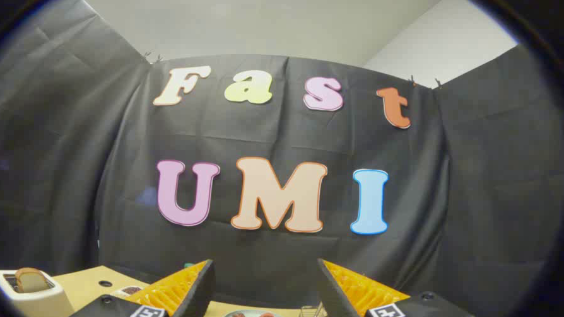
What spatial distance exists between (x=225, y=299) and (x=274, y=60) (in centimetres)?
134.9

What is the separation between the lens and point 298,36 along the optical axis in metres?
2.01

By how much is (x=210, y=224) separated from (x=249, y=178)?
25.7cm

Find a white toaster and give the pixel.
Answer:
(32, 298)

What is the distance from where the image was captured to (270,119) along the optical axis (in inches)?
34.66

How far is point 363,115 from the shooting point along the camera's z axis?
0.91 metres

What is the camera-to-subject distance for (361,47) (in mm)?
2128

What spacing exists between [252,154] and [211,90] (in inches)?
17.96

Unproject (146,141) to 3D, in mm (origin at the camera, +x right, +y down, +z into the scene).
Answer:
(-636, -114, 832)

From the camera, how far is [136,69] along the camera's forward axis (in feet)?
3.20

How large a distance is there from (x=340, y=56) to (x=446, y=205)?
2.36 metres

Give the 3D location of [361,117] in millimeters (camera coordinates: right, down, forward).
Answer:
(368, -228, 905)

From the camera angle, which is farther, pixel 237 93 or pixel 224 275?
pixel 237 93

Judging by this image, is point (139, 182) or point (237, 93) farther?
point (237, 93)

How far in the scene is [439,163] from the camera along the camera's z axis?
82.2cm

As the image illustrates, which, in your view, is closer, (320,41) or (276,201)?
(276,201)

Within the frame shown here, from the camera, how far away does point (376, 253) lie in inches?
27.67

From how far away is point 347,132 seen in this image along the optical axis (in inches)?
34.49
